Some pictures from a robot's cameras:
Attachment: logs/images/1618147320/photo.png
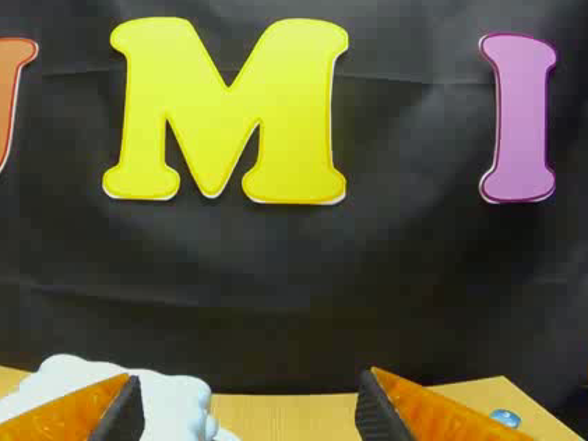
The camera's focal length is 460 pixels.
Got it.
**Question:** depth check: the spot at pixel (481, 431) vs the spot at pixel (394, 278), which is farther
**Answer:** The spot at pixel (394, 278)

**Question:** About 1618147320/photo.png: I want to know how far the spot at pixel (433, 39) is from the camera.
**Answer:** 692 mm

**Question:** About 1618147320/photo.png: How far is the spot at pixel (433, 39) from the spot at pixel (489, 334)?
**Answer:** 606 mm

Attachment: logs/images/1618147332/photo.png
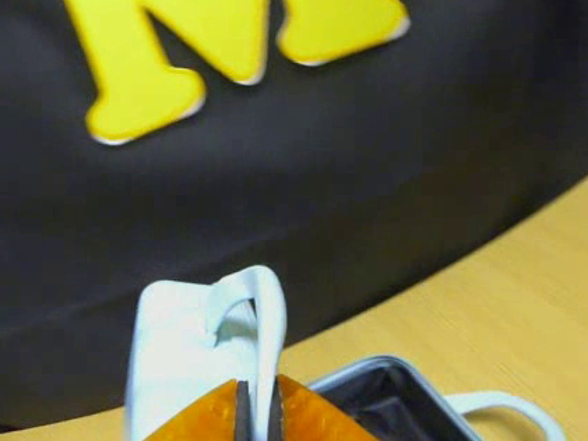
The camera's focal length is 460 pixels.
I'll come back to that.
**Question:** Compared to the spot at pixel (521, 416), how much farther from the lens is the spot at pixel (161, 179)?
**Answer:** 99 mm

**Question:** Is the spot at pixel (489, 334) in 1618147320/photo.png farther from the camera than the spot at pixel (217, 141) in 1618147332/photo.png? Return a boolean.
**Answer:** True

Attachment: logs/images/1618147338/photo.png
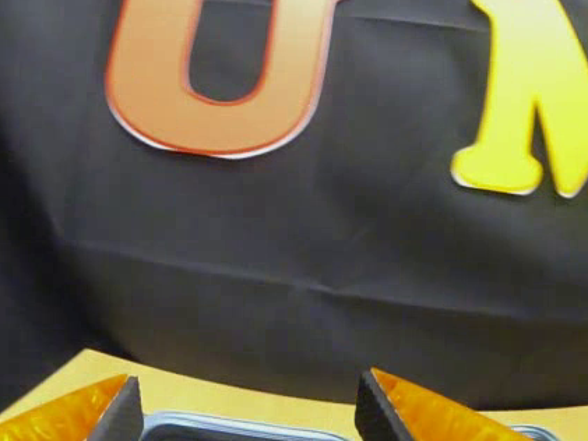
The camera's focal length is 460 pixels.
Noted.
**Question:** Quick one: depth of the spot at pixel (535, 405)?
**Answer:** 548 mm

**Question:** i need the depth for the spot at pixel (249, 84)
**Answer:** 495 mm

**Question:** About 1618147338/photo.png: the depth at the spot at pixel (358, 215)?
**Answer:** 508 mm

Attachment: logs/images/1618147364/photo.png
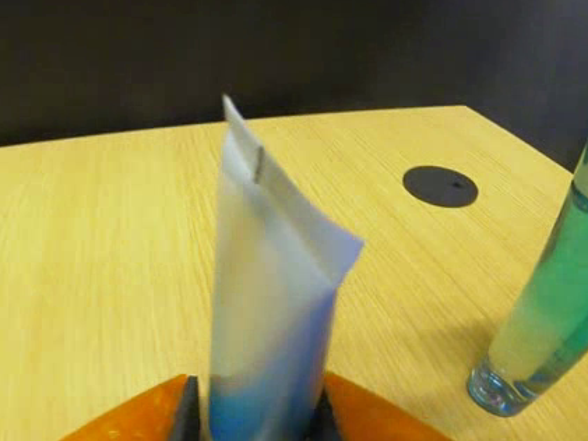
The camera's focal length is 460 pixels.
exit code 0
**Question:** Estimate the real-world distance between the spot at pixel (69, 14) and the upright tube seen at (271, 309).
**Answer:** 311 mm

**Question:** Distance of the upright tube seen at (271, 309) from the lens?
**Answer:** 91 mm

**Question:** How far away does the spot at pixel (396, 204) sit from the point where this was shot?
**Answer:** 275 mm

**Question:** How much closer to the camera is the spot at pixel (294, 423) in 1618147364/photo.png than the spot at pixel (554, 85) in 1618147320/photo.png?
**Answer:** 605 mm

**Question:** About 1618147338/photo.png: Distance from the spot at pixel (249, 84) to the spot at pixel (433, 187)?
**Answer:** 254 mm

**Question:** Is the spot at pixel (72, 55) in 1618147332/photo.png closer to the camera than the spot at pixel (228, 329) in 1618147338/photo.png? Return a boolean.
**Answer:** True

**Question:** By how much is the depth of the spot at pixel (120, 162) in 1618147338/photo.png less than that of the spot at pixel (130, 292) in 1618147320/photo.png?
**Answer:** 156 mm

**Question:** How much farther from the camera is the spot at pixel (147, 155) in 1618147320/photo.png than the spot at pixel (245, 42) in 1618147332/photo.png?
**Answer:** 206 mm

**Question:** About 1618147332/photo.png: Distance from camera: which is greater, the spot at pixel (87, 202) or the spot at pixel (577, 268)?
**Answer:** The spot at pixel (577, 268)

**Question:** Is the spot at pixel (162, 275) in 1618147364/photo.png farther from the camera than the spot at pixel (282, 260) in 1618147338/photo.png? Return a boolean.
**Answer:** False

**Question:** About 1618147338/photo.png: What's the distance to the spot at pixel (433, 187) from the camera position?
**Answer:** 501 mm

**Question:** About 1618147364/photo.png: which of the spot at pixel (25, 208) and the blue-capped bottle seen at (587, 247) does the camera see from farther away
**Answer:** The spot at pixel (25, 208)

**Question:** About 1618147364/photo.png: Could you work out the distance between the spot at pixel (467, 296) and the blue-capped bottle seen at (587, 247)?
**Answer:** 114 mm

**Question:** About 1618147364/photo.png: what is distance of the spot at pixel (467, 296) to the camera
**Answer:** 207 mm

